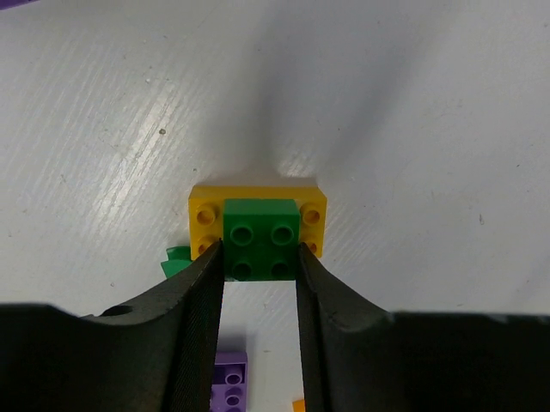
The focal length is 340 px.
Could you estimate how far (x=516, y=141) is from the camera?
0.175 m

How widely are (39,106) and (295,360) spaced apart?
195 millimetres

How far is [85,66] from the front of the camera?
0.468 ft

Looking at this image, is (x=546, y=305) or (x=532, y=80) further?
(x=546, y=305)

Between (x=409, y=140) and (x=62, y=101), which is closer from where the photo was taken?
(x=62, y=101)

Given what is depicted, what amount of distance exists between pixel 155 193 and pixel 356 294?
0.114 meters

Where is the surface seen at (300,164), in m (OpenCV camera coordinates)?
(0.013, -0.022, 0.168)

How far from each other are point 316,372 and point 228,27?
0.452 ft

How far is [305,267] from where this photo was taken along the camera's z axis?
0.113m

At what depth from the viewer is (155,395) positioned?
66mm

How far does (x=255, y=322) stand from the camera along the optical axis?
198 millimetres

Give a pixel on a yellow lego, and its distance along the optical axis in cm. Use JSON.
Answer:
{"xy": [204, 215], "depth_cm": 15.3}

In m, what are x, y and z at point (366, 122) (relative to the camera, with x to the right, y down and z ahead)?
(0.045, -0.042, 0.164)

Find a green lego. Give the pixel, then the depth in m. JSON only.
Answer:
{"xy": [261, 239], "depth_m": 0.142}

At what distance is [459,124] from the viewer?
169 mm

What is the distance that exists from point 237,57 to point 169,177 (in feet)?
0.209

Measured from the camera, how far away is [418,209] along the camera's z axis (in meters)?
0.183

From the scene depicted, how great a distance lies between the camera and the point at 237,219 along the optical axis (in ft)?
0.455

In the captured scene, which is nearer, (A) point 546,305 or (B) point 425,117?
(B) point 425,117
